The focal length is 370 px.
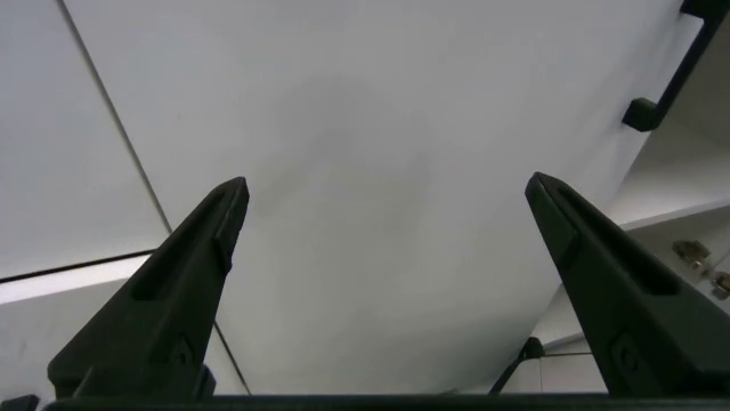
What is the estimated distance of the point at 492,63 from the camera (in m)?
0.23

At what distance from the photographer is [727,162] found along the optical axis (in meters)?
0.56

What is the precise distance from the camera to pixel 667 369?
71mm

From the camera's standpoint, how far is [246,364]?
36.1 cm

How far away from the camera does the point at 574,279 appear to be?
10.5cm

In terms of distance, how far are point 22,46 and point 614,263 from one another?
23.3cm

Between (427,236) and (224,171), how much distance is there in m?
0.17

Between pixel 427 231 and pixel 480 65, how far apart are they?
138 millimetres

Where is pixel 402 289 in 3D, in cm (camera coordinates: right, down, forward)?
(3.9, 7.6, 36.1)

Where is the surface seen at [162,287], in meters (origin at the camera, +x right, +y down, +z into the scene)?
(-0.047, 0.018, 0.087)

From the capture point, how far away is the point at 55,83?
0.564 ft

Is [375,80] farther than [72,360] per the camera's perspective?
Yes

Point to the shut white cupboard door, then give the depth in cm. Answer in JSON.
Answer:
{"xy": [376, 171], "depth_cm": 25.9}

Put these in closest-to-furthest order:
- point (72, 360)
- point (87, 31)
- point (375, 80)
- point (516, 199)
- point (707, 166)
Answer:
1. point (72, 360)
2. point (87, 31)
3. point (375, 80)
4. point (516, 199)
5. point (707, 166)

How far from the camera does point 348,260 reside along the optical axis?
0.31 meters

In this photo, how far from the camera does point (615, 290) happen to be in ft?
0.28

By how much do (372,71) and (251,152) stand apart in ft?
0.28

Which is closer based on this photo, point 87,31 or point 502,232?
point 87,31
